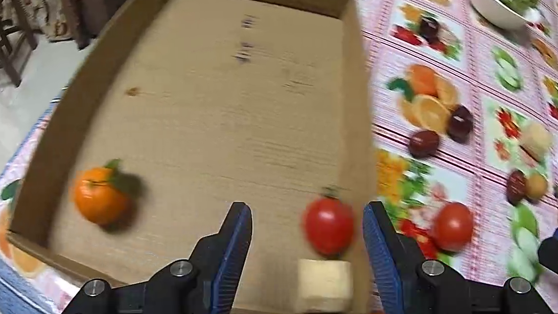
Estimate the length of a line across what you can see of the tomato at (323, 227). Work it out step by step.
Real size ≈ 2.9 cm
Opposite edges: (301, 227), (353, 227)
Size in pixels = 353 − 301 = 52 px
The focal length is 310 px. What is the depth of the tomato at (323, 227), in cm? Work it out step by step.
Distance = focal length × real size / size in pixels = 310 × 2.9 / 52 = 17.3 cm
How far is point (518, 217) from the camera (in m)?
0.219
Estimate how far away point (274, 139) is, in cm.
21.4
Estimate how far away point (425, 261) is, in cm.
7.7
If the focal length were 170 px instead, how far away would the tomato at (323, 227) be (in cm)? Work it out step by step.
Distance = focal length × real size / size in pixels = 170 × 2.9 / 52 = 9.5 cm
